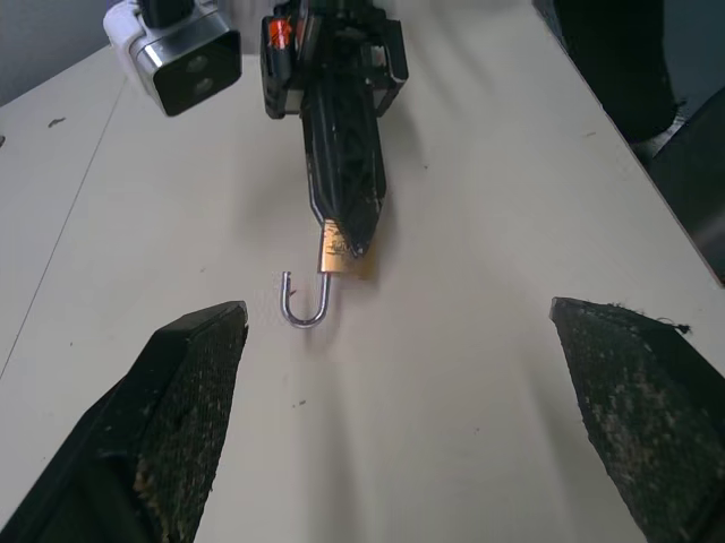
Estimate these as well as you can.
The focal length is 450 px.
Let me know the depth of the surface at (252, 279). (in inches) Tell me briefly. In this image, the depth of the surface at (252, 279) is roughly 8.8 inches.
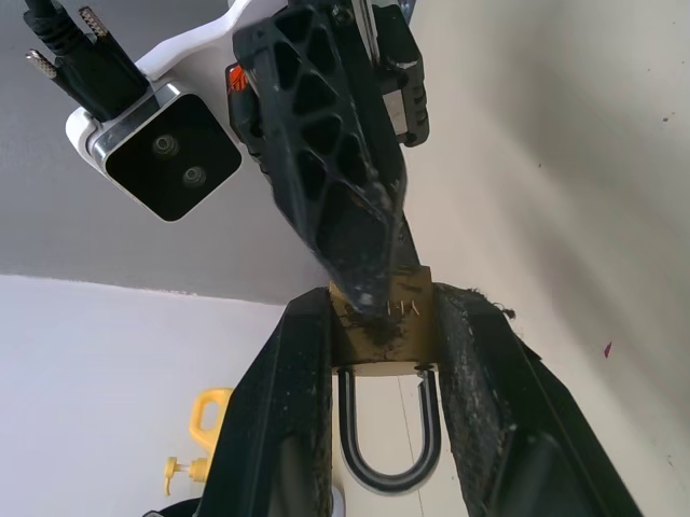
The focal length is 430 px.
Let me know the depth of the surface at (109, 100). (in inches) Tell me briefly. In this image, the depth of the surface at (109, 100) is roughly 5.1 inches.
